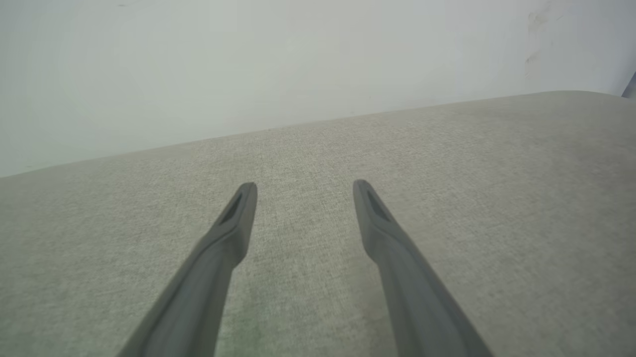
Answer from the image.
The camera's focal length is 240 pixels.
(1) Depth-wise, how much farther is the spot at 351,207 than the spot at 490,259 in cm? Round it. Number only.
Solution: 4
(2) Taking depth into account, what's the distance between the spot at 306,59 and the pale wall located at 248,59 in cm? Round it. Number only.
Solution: 10
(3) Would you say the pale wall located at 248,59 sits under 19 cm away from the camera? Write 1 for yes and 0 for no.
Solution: 0
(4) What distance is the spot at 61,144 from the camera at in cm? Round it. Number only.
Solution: 41
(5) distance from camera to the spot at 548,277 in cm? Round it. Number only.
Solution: 12
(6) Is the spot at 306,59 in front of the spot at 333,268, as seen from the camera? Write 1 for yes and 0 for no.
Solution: 0
